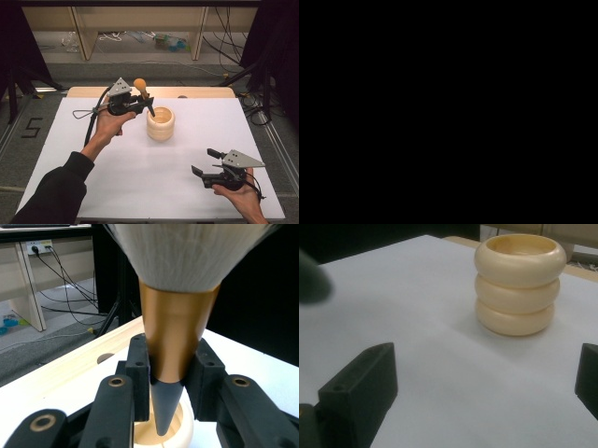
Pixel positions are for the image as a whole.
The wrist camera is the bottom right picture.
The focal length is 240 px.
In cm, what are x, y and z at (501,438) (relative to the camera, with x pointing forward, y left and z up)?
(18.7, -4.3, -8.4)

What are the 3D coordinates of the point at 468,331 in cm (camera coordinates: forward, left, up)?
(30.5, -2.7, 0.6)

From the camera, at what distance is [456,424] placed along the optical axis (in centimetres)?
20.2

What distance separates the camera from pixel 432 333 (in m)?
0.31

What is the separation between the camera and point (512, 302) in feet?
0.84

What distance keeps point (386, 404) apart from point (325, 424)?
0.95 inches

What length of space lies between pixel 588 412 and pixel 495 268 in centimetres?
16.3

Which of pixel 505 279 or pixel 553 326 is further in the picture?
pixel 553 326

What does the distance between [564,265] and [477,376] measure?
0.488 feet

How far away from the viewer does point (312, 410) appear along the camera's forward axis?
0.07m

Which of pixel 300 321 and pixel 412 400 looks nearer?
pixel 412 400

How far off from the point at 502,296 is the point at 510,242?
90 mm

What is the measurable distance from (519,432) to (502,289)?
14.6cm

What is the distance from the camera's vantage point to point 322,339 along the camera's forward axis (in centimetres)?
31.8

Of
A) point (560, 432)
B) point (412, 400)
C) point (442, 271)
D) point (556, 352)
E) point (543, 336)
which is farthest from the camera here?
point (442, 271)

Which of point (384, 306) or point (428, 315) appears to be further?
point (384, 306)

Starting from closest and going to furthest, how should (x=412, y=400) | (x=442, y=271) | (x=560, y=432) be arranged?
(x=560, y=432)
(x=412, y=400)
(x=442, y=271)

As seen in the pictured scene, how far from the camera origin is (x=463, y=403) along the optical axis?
0.717 feet

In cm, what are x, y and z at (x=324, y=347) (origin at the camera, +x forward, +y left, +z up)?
(30.3, 15.3, -1.5)

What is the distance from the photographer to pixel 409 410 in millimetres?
218

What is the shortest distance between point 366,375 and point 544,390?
0.629 ft

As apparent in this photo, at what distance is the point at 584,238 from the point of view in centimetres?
130.8

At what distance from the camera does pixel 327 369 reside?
0.27 m
